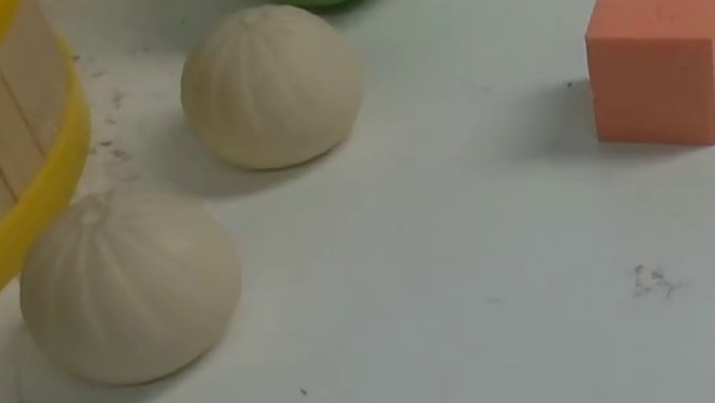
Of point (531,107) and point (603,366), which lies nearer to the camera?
point (603,366)
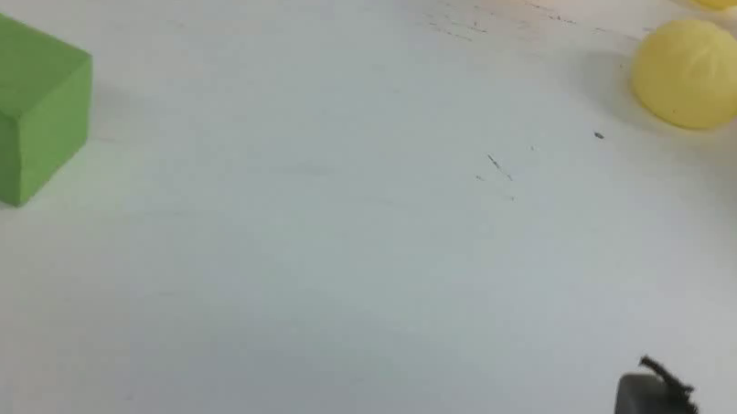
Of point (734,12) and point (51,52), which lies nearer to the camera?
point (51,52)
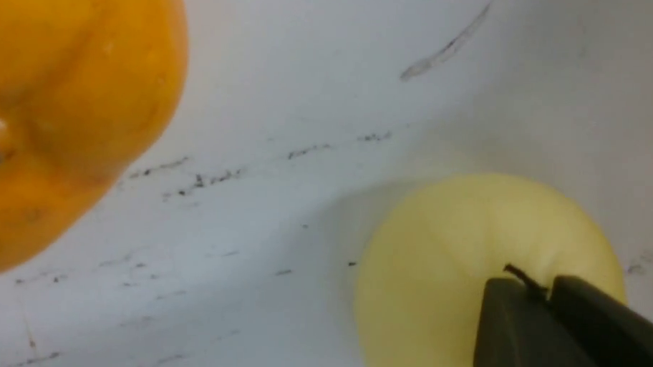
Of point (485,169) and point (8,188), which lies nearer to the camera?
point (8,188)
